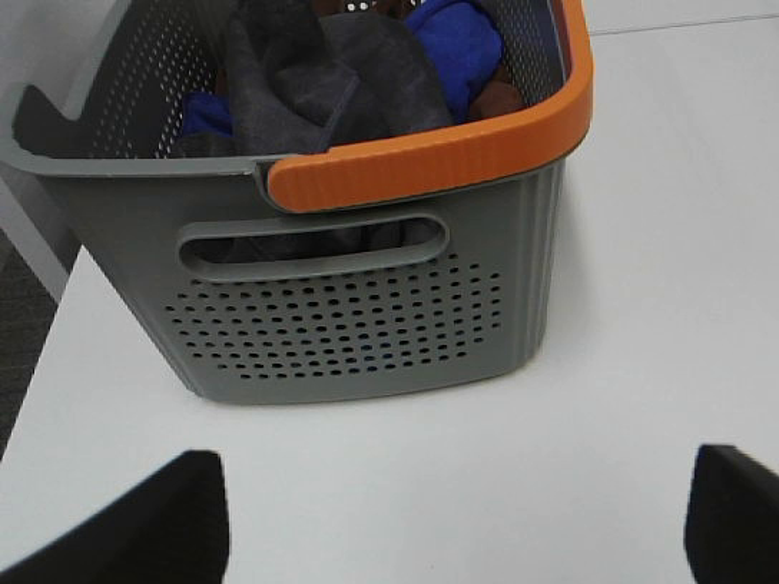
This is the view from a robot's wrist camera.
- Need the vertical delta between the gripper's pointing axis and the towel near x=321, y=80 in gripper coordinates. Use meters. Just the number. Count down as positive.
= -0.048
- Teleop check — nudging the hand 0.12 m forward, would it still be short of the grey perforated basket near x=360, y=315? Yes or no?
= Yes.
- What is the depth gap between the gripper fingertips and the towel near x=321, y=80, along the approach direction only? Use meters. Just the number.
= 0.416
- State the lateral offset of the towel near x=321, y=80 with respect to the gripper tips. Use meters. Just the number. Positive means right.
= -0.087
